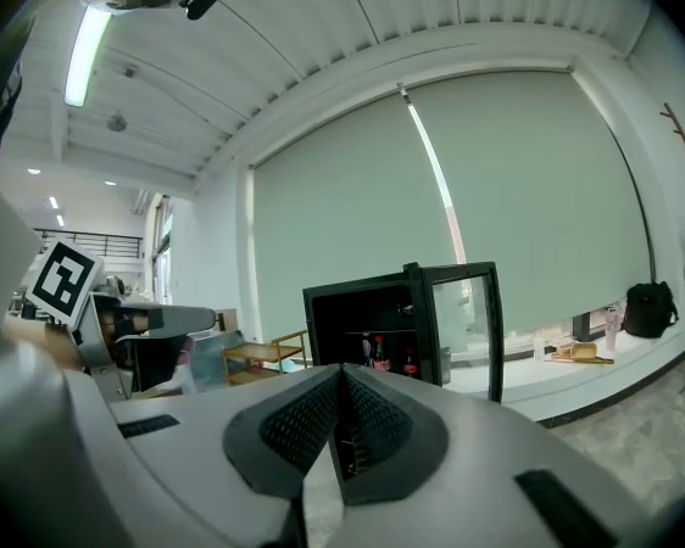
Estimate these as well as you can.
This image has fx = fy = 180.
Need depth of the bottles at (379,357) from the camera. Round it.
0.6 metres
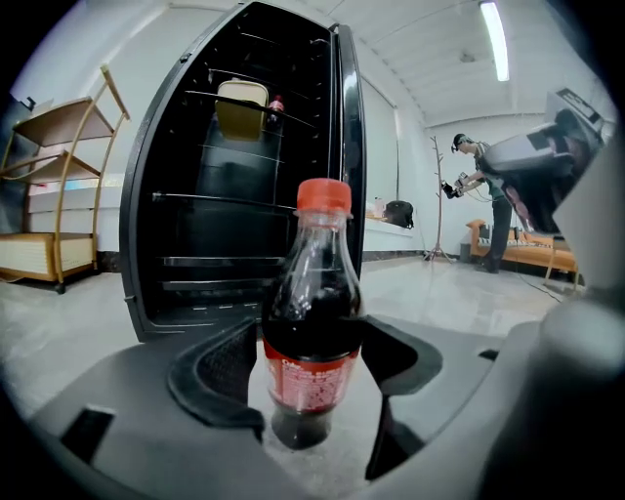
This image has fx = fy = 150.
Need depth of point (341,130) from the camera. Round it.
0.3 metres
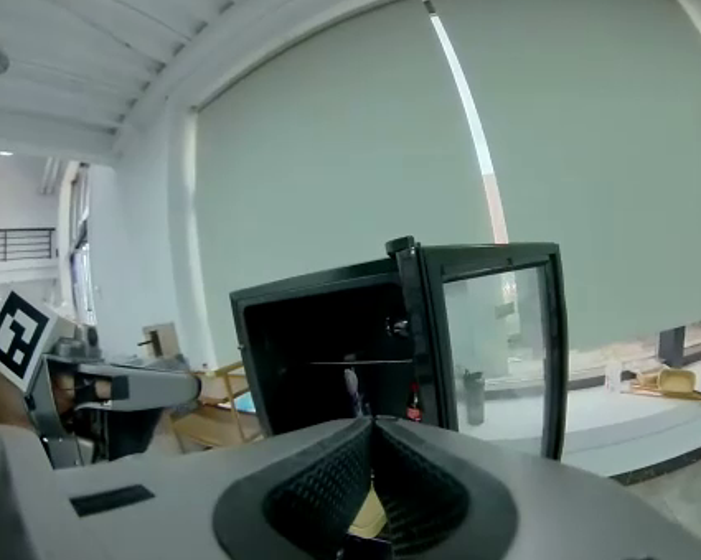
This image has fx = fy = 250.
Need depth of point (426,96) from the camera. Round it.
1.0 metres
